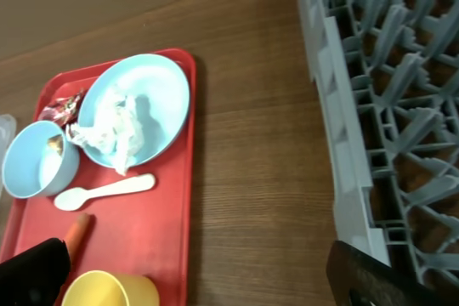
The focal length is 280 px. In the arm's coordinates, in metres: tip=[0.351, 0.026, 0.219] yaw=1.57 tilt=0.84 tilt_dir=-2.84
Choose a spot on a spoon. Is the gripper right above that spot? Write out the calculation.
Spoon: pixel (70, 200)
Where the gripper would land: (261, 256)
Error right in the image ≈ -0.261 m
Error up in the image ≈ 0.075 m
Image right, in the arm's axes = (cos(yaw), sin(yaw)) = (cos(1.57), sin(1.57)) = (0.001, 1.000)
Image up, in the arm's axes = (-sin(yaw), cos(yaw)) = (-1.000, 0.001)
Move = error right * image right + error up * image up = -0.261 * (0.001, 1.000) + 0.075 * (-1.000, 0.001) = (-0.075, -0.261) m
New position = tip + move = (0.351, 0.026) + (-0.075, -0.261) = (0.276, -0.235) m
Distance to move = sqrt((-0.075)^2 + (-0.261)^2) = 0.272 m
Lined up (within 0.02 m)? 0.272 >= 0.02, so no
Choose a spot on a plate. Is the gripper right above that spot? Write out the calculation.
Plate: pixel (150, 76)
Where the gripper would land: (261, 256)
Error right in the image ≈ -0.150 m
Error up in the image ≈ 0.263 m
Image right, in the arm's axes = (cos(yaw), sin(yaw)) = (cos(1.57), sin(1.57)) = (0.001, 1.000)
Image up, in the arm's axes = (-sin(yaw), cos(yaw)) = (-1.000, 0.001)
Move = error right * image right + error up * image up = -0.150 * (0.001, 1.000) + 0.263 * (-1.000, 0.001) = (-0.263, -0.150) m
New position = tip + move = (0.351, 0.026) + (-0.263, -0.150) = (0.088, -0.124) m
Distance to move = sqrt((-0.263)^2 + (-0.150)^2) = 0.303 m
Lined up (within 0.02 m)? 0.303 >= 0.02, so no
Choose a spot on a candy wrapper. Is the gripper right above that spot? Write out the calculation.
Candy wrapper: pixel (59, 111)
Where the gripper would land: (261, 256)
Error right in the image ≈ -0.316 m
Error up in the image ≈ 0.227 m
Image right, in the arm's axes = (cos(yaw), sin(yaw)) = (cos(1.57), sin(1.57)) = (0.001, 1.000)
Image up, in the arm's axes = (-sin(yaw), cos(yaw)) = (-1.000, 0.001)
Move = error right * image right + error up * image up = -0.316 * (0.001, 1.000) + 0.227 * (-1.000, 0.001) = (-0.227, -0.316) m
New position = tip + move = (0.351, 0.026) + (-0.227, -0.316) = (0.124, -0.290) m
Distance to move = sqrt((-0.227)^2 + (-0.316)^2) = 0.389 m
Lined up (within 0.02 m)? 0.389 >= 0.02, so no
